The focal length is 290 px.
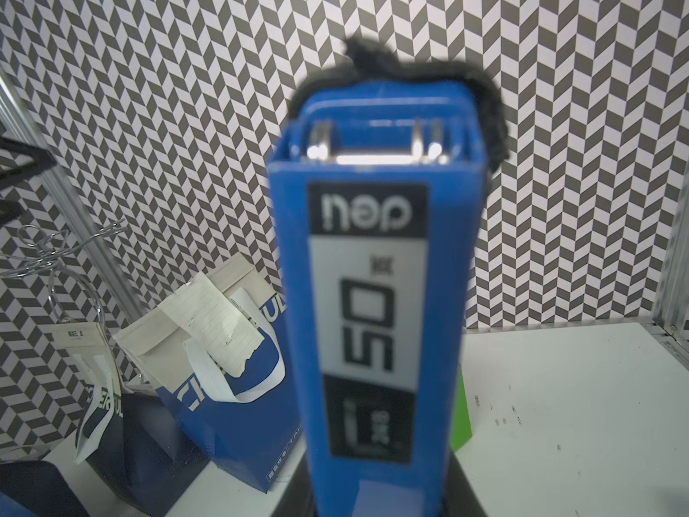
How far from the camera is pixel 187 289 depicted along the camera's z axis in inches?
16.09

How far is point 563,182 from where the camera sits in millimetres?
458

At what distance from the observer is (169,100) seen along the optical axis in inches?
21.90

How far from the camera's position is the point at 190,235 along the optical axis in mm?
664

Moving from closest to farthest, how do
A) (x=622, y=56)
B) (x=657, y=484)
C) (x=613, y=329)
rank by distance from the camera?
(x=657, y=484), (x=622, y=56), (x=613, y=329)

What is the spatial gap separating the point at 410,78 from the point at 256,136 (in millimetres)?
554

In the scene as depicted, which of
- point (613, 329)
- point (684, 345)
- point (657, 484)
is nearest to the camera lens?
point (657, 484)

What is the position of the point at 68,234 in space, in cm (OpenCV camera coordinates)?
(-62.4, -4.9, 68.2)

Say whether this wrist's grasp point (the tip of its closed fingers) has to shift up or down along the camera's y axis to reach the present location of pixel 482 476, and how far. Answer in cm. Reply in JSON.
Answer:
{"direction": "down", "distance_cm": 20.5}

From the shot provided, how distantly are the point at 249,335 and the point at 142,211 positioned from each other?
433 mm

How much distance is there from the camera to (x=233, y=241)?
0.642m

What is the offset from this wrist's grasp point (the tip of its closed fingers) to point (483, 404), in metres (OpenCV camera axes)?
(0.214, 0.163, 0.353)

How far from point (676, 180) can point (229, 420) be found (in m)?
0.719

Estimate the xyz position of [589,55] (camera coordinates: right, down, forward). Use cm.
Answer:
(34.2, -26.5, 39.7)

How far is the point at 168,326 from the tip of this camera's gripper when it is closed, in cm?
37.0

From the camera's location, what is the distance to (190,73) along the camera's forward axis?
20.81 inches

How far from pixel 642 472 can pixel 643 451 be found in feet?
0.099

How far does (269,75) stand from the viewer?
0.502 meters

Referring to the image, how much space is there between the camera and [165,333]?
1.221 feet

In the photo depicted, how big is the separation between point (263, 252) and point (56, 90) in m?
0.488

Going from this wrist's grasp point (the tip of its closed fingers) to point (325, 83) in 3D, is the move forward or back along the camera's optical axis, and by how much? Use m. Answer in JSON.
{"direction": "back", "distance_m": 0.040}

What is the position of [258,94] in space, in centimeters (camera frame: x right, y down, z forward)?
(-14.8, -26.5, 51.7)

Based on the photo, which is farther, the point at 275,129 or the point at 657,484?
the point at 275,129

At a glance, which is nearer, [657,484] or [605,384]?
[657,484]

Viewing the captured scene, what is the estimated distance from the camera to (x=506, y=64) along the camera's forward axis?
1.388 feet

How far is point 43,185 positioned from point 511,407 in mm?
995

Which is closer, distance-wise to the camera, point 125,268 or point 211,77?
point 211,77
